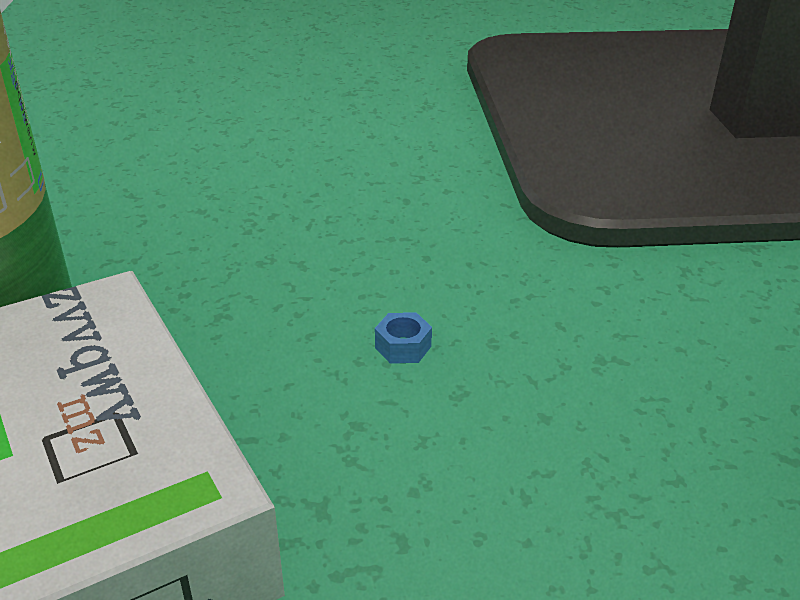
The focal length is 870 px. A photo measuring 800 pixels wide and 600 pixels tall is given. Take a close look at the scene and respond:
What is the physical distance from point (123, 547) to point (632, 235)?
178 mm

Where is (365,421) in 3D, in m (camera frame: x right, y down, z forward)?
(-0.008, 0.029, 0.206)

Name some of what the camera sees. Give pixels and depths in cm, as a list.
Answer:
- nut [403, 330]: 23.0 cm

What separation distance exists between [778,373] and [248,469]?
0.140m

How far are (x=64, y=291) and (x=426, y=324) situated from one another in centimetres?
8.8

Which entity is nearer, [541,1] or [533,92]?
[533,92]

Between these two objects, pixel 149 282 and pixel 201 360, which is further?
pixel 149 282

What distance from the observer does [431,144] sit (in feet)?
1.068

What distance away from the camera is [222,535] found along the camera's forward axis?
0.485ft

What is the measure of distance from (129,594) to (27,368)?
5.9 centimetres

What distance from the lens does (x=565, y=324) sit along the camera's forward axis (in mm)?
237

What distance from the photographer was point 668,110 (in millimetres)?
328

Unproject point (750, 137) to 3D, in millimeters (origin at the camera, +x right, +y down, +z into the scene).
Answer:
(125, -58, 309)

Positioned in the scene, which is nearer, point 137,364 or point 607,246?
point 137,364

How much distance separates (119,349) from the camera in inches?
7.25

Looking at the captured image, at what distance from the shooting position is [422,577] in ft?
0.559

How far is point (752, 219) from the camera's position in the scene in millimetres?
265

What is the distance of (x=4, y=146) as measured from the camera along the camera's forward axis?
0.623ft
